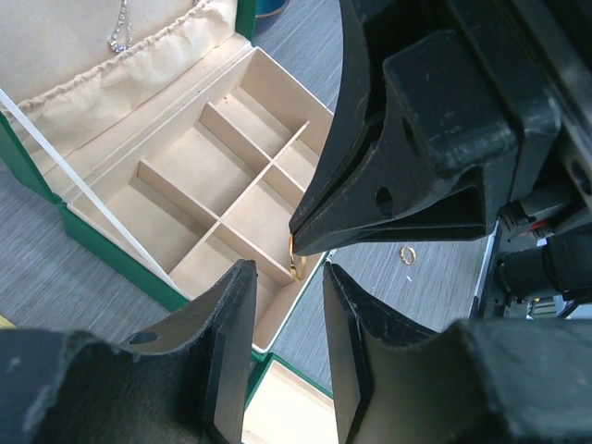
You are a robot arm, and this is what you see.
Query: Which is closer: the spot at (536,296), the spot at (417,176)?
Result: The spot at (417,176) is closest.
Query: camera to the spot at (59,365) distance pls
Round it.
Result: It's 3 cm away.
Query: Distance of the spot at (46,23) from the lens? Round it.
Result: 18 cm or so.
